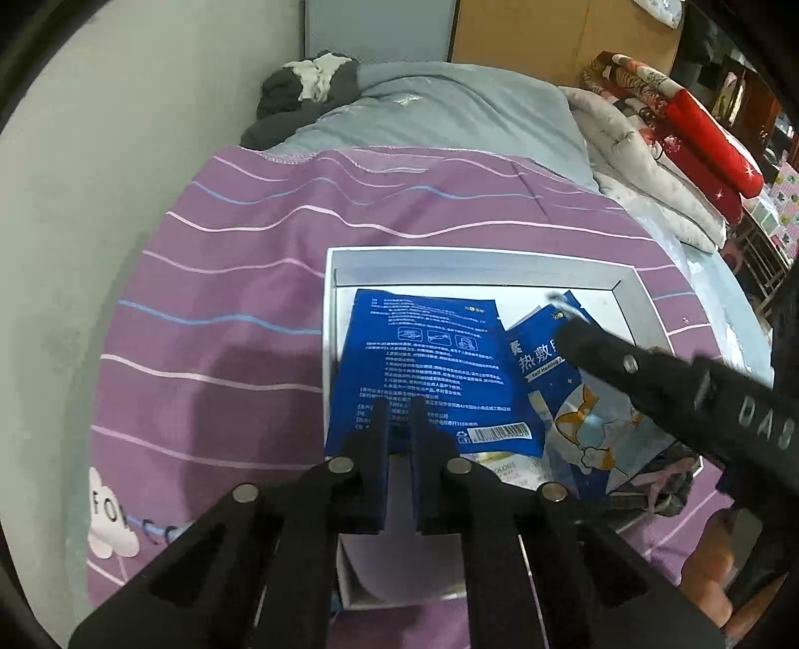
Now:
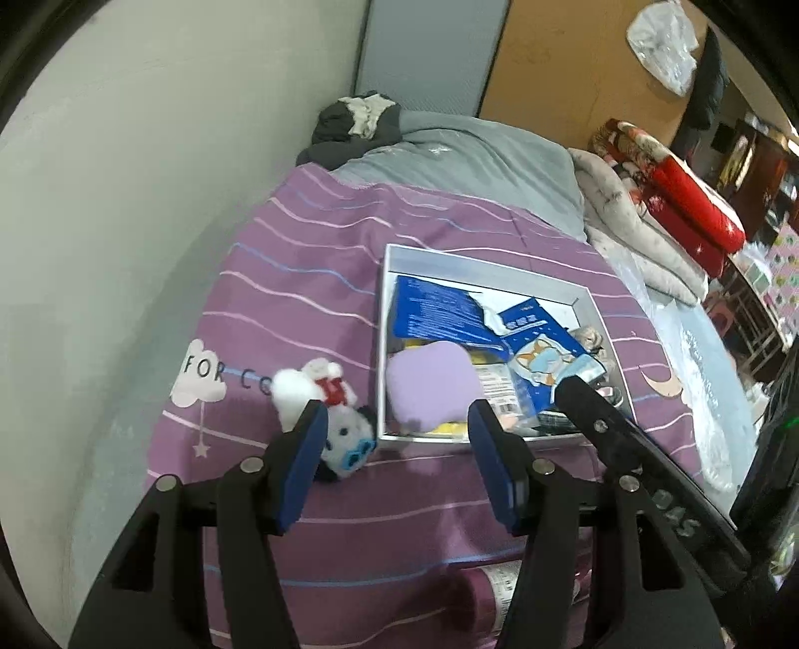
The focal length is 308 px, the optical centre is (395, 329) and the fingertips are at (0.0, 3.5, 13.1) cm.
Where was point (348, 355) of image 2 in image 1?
[286, 459]
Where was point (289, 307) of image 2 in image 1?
[189, 397]
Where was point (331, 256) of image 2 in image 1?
[250, 284]
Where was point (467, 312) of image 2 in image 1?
[472, 340]
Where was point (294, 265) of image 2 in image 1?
[196, 315]
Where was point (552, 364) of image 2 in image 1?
[610, 429]
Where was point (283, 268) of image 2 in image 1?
[183, 322]
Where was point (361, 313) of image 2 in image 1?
[300, 376]
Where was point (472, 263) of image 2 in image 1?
[470, 255]
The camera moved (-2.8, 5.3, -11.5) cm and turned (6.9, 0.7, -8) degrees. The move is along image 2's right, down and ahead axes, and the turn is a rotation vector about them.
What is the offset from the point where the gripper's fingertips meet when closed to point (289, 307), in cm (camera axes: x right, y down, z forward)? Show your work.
Match in image 1: (189, 397)
Lens distortion: too large to triangulate
Depth by eye ≈ 24.1 cm
Right of the camera ≈ -8.7 cm
Down from the camera ≈ -1.8 cm
From the fingertips = (right, down, depth) − fingertips = (-8.7, -1.8, 24.1) − (0.0, 3.5, 13.1) = (-8.7, -5.3, 11.0) cm
Is that point where the fingertips would close? no
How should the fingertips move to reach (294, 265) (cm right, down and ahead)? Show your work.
Match in image 1: (196, 315)
Lens distortion: too large to triangulate
Depth by eye ≈ 27.3 cm
Right of the camera ≈ -9.5 cm
Down from the camera ≈ -5.9 cm
From the fingertips = (right, down, depth) − fingertips = (-9.5, -5.9, 27.3) − (0.0, 3.5, 13.1) = (-9.5, -9.4, 14.2) cm
Is that point where the fingertips would close? no
